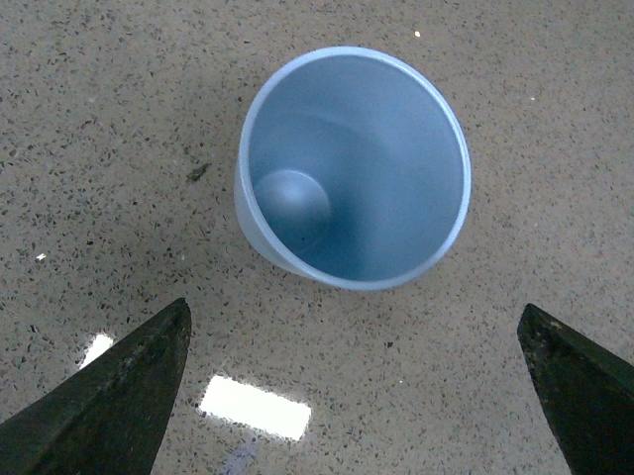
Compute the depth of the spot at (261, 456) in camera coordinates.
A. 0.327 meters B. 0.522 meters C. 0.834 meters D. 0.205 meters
D
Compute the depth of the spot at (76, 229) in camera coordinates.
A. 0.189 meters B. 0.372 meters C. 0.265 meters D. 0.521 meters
A
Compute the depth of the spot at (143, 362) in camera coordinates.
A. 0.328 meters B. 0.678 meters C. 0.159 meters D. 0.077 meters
D
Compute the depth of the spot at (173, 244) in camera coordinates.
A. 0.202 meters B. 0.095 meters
A
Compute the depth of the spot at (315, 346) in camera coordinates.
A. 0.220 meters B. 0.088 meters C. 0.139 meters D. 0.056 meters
A
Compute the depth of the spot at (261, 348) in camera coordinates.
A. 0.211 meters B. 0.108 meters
A
